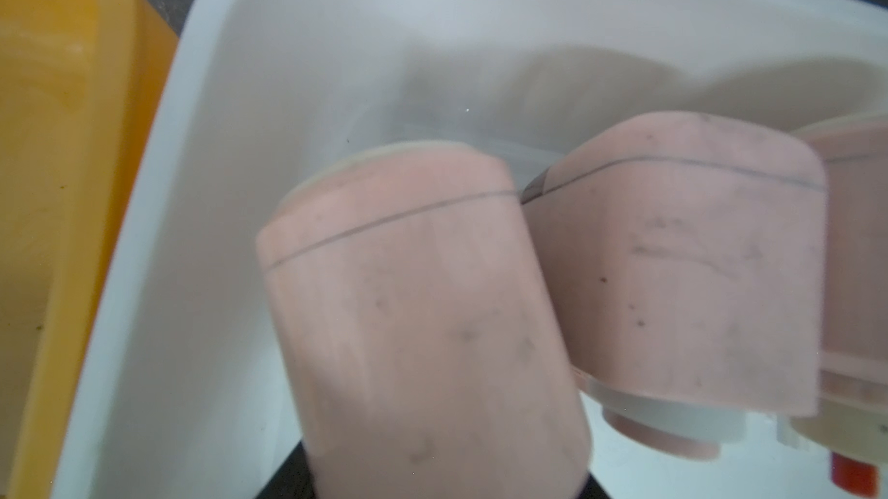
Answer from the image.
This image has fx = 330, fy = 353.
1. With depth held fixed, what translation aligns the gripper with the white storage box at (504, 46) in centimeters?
Shift 2.4 cm to the right and 9.1 cm up.
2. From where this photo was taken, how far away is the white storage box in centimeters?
Close to 11.1 cm.
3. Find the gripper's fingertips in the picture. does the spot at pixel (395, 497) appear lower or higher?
The spot at pixel (395, 497) is lower in the picture.
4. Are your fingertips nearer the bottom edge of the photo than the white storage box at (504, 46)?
Yes.
